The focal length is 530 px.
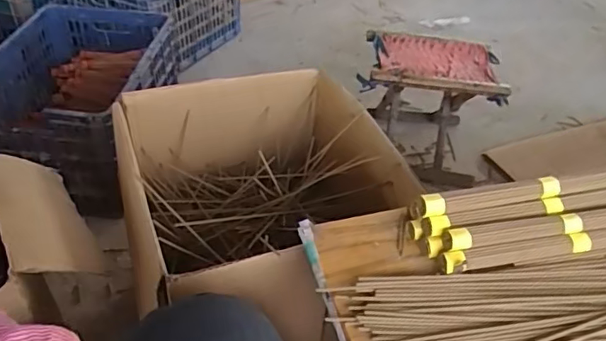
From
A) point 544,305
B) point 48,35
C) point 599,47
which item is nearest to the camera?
point 544,305

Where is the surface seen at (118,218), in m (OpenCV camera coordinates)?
(-0.402, 0.106, 1.157)

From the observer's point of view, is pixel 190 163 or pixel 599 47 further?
pixel 599 47

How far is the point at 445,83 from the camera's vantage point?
46.29 inches

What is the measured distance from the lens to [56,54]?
54.48 inches

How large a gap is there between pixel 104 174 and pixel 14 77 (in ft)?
1.321

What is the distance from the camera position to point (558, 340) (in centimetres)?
48.2

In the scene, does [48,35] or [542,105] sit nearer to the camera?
[48,35]

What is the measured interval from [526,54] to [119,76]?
52.85 inches

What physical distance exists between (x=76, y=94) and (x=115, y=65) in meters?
0.120

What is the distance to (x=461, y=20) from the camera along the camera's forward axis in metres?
2.027

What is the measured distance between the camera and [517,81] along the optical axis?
1687mm

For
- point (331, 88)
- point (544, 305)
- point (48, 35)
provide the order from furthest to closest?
point (48, 35) > point (331, 88) > point (544, 305)

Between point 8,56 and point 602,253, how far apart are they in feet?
4.203

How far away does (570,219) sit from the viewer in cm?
56.9

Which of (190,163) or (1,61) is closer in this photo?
(190,163)

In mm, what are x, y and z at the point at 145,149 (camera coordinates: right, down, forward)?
(-277, -37, 933)

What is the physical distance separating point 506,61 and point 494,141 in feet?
1.411

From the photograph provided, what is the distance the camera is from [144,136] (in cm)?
91.7

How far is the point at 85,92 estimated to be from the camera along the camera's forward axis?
1305mm

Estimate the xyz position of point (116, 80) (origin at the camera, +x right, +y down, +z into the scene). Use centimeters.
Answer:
(-46.3, -22.4, 132.0)

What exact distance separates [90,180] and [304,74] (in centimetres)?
50.8

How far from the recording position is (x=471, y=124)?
1.496 m
